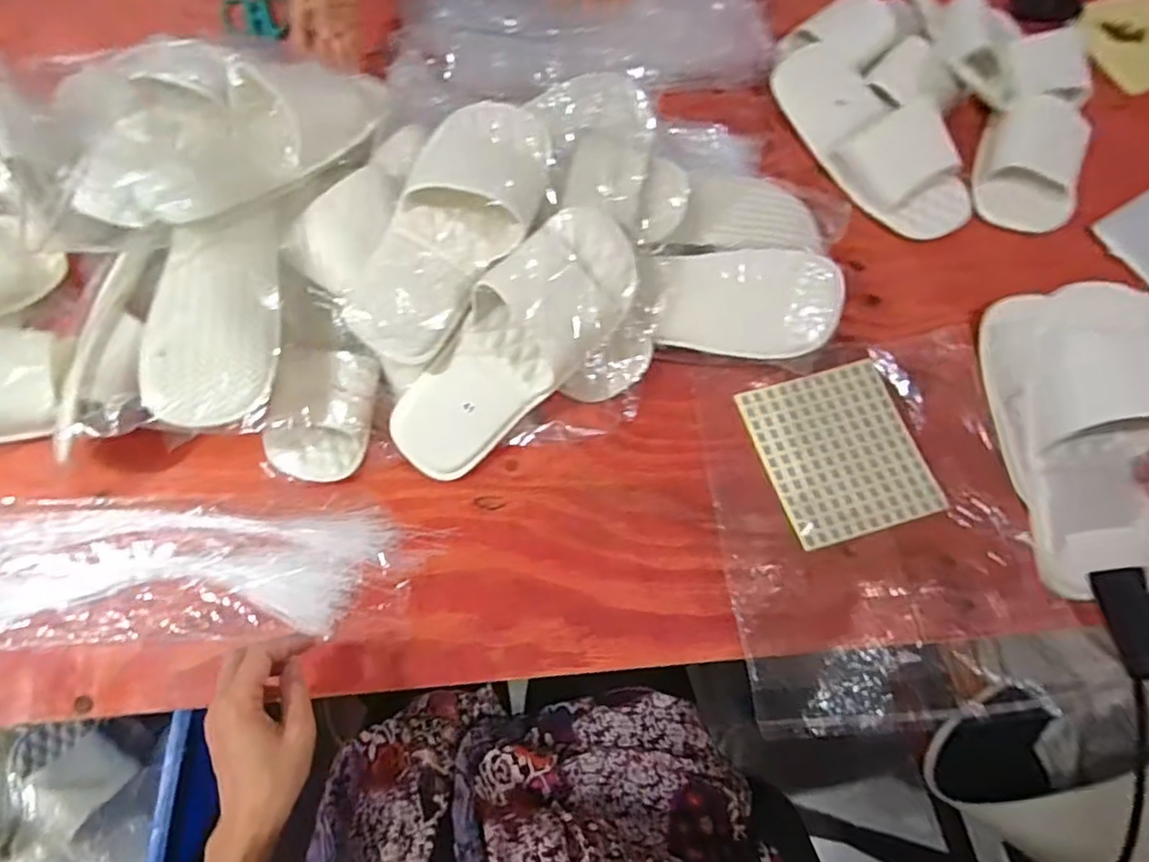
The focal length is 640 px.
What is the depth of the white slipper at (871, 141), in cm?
73.4
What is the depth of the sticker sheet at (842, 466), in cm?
64.4
